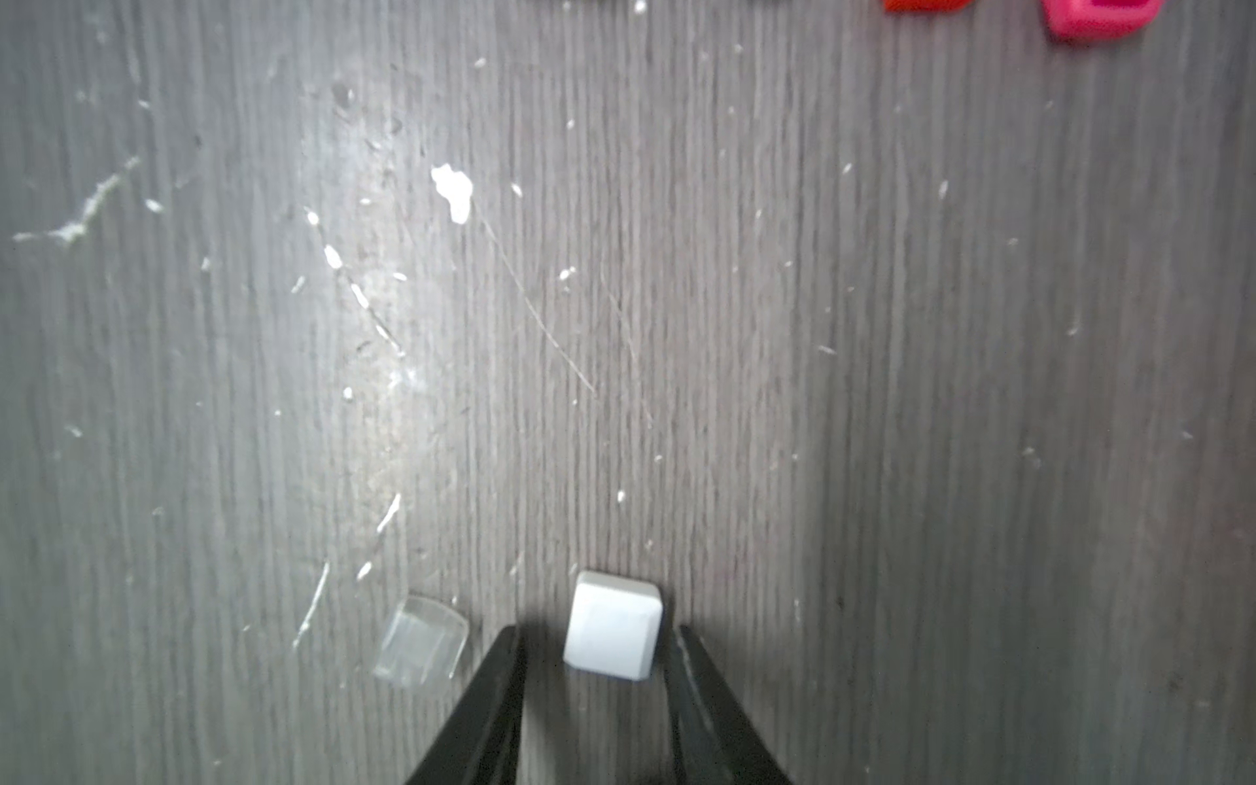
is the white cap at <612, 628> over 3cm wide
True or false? False
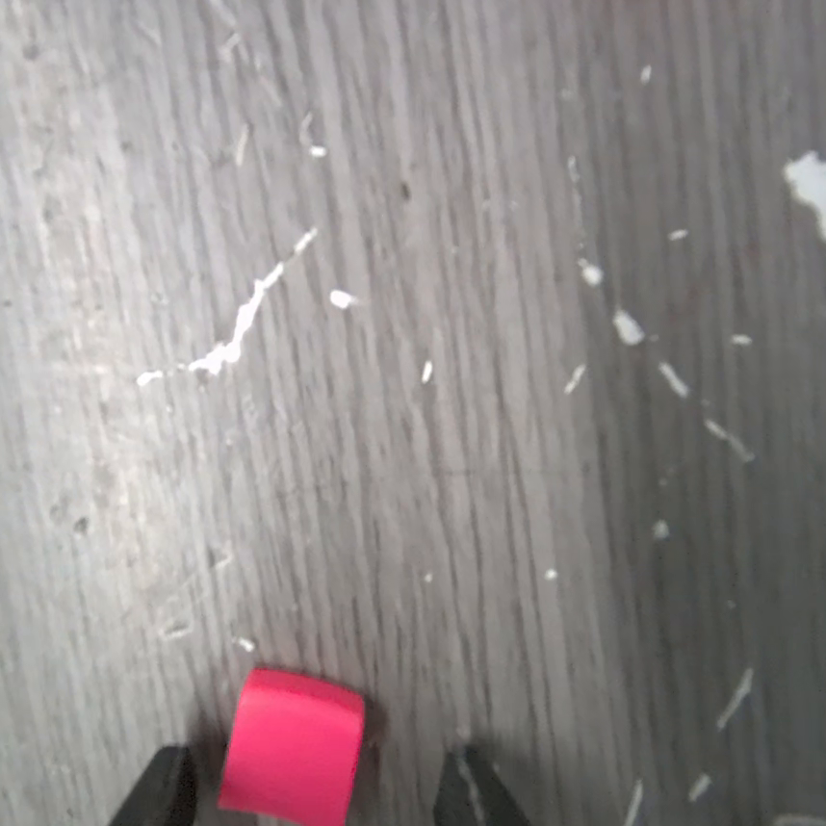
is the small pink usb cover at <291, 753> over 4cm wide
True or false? False
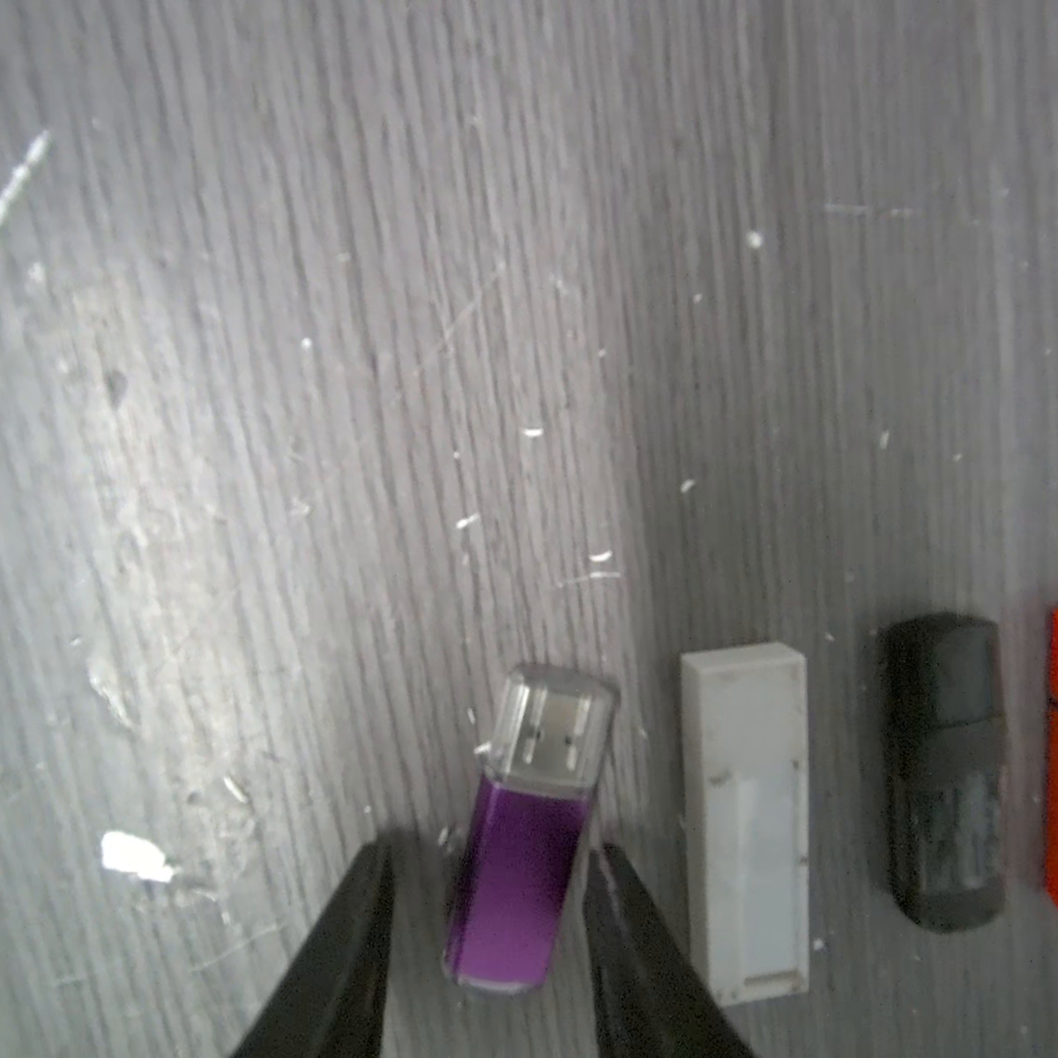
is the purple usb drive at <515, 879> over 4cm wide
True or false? False
